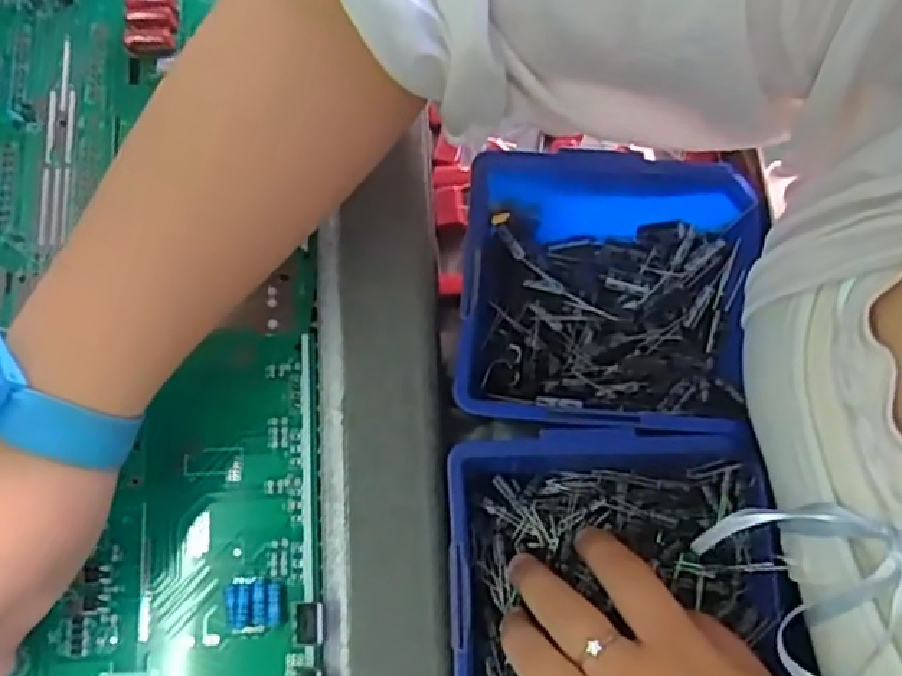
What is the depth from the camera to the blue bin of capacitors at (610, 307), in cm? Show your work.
Opposite edges: (463, 260), (757, 260)
Real span across the line of sight ~ 12.9 cm
Span in the image = 757 - 463 = 294 px
Focal length ~ 820 px
Distance from the camera = focal length * real span / span in the image = 820 * 12.9 / 294 = 36.0 cm
